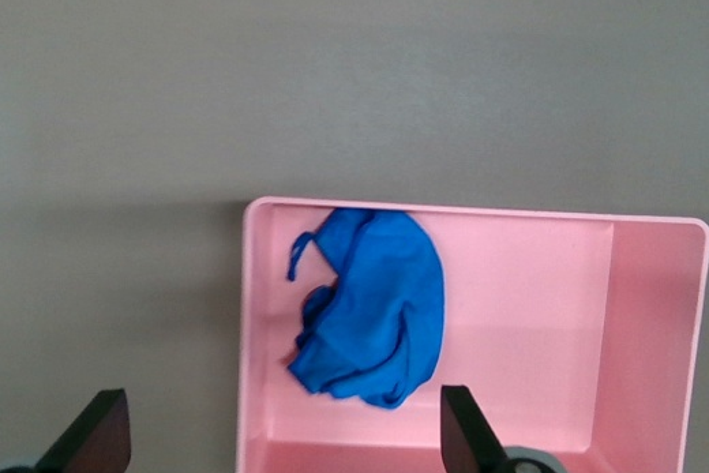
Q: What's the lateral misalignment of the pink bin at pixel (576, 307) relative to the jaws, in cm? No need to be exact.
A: 24 centimetres to the right
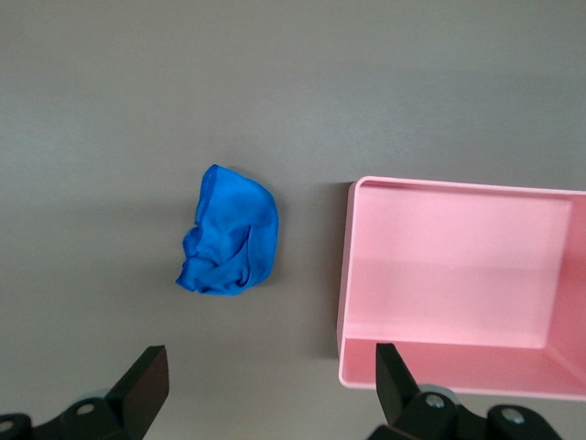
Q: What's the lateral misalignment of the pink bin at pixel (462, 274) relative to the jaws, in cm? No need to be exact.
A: 25 centimetres to the right
